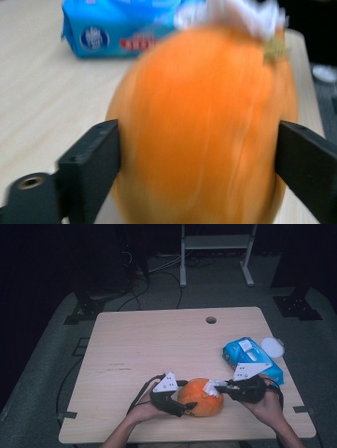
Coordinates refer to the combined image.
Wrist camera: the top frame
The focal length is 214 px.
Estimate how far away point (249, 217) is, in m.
0.080
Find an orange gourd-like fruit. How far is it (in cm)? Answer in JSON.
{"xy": [201, 123], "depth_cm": 7.6}
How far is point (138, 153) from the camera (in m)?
0.085
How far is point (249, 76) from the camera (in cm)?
8.4
